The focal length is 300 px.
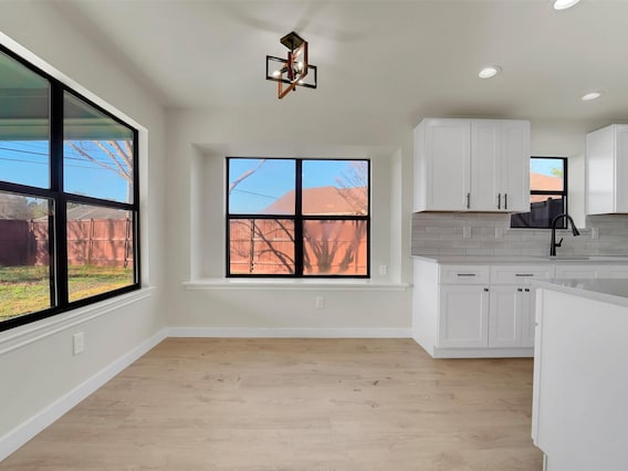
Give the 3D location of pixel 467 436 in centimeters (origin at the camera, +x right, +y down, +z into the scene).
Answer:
(86, 113, 169)

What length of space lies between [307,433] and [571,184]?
387 cm

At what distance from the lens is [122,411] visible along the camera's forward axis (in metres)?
1.85

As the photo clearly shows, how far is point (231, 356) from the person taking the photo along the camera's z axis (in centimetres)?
268

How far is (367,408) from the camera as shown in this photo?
75.8 inches

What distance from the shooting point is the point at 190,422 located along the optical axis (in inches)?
69.1

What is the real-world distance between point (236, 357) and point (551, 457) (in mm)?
2202

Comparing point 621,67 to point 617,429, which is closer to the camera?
point 617,429

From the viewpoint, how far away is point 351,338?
318cm

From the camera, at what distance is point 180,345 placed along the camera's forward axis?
2918 millimetres

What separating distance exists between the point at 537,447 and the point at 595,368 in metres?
0.61

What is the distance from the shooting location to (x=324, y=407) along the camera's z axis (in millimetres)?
1931

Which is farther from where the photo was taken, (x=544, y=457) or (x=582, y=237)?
(x=582, y=237)

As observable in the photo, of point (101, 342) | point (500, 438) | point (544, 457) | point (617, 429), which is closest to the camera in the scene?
point (617, 429)

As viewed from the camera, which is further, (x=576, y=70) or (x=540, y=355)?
(x=576, y=70)

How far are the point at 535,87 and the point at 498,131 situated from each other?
438 mm

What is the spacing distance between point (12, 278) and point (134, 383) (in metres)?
1.10

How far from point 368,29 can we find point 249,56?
2.83 feet

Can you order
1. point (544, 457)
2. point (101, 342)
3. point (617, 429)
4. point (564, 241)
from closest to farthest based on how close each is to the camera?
point (617, 429)
point (544, 457)
point (101, 342)
point (564, 241)

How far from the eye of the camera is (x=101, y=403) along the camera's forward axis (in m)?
1.93

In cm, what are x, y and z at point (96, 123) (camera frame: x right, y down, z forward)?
(-166, -86, 225)

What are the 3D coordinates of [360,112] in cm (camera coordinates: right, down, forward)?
(49, -129, 313)

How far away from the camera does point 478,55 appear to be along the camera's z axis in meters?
2.14
